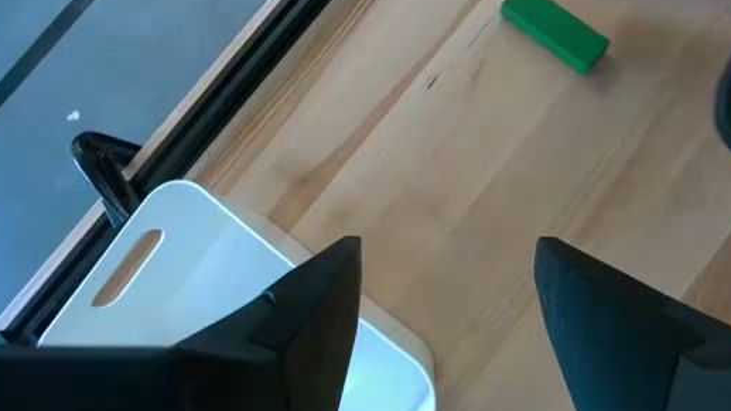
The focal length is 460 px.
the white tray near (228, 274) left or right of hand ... Left.
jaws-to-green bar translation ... 0.085 meters right, 0.047 meters up, 0.230 meters forward.
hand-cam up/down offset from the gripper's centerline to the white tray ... 0.117 meters down.
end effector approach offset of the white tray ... 0.184 meters.
